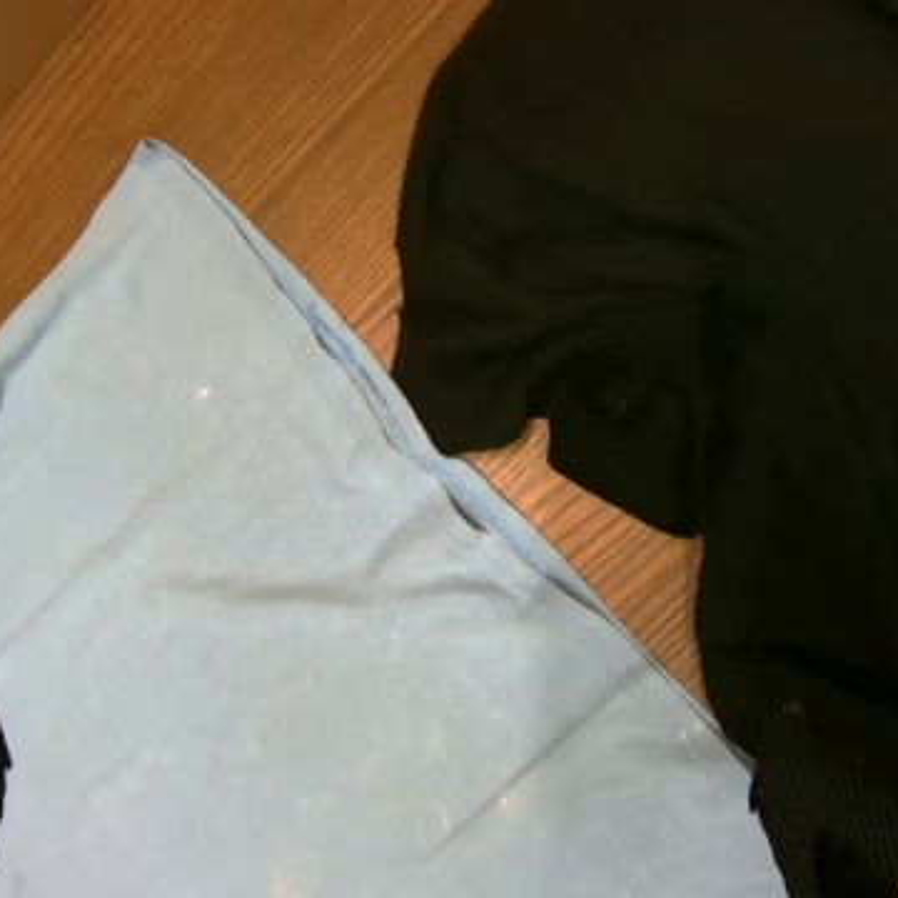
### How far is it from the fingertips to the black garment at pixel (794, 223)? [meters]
Looks like 0.343 m.

